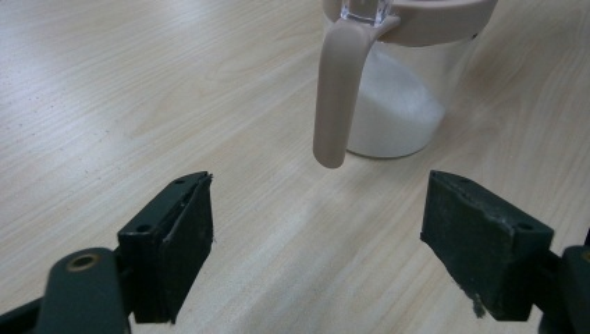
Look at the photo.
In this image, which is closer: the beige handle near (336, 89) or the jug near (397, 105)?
beige handle

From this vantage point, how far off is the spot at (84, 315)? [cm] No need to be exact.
5

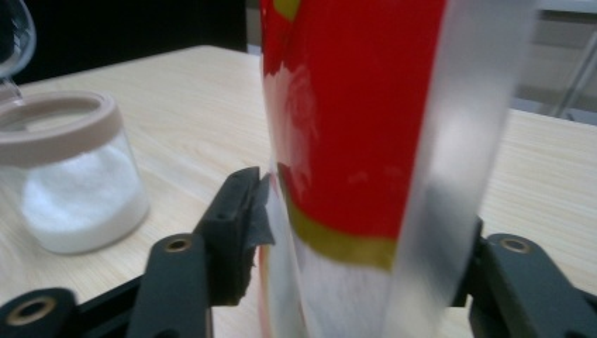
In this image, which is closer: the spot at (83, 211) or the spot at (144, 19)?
spot at (83, 211)

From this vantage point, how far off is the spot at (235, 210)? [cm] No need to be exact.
7

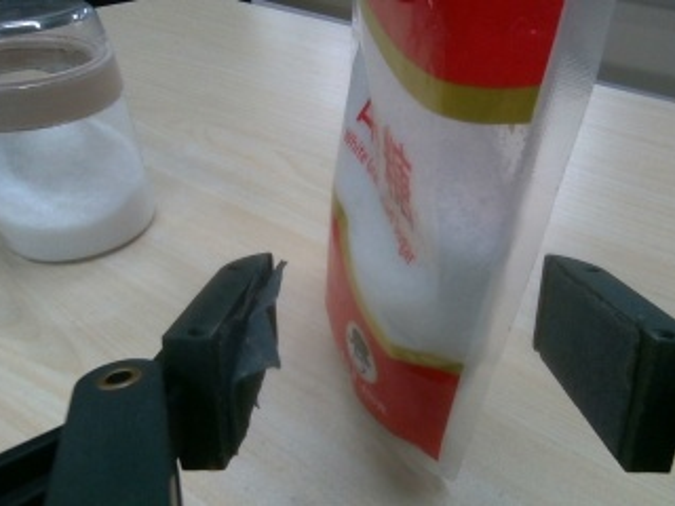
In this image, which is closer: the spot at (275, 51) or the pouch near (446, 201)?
pouch near (446, 201)

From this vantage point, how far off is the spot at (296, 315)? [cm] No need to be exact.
22

